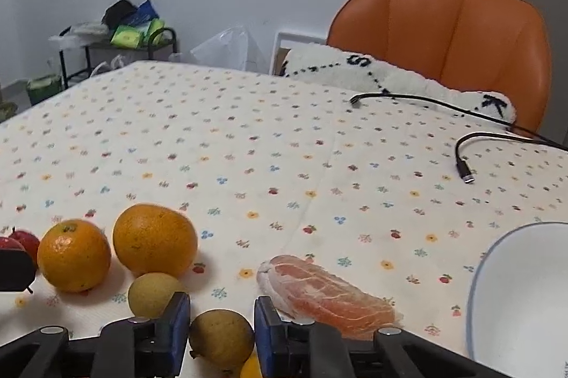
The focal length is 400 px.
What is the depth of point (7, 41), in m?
2.29
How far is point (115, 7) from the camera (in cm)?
173.4
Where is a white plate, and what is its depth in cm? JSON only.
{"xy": [555, 292], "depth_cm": 17.2}
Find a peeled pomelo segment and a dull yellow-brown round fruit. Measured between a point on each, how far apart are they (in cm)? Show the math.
Peeled pomelo segment: at (301, 290), depth ~ 17.9 cm
Dull yellow-brown round fruit: at (149, 295), depth ~ 17.8 cm
Offset in the image plane ~ 6.9 cm
Depth offset = 17.9 - 17.8 = 0.1 cm
Total distance = sqrt(offset in the image plane**2 + depth offset**2) = sqrt(6.9**2 + 0.1**2) = 6.9 cm
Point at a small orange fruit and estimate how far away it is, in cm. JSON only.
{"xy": [74, 254], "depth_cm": 18.8}
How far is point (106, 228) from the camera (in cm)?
24.7
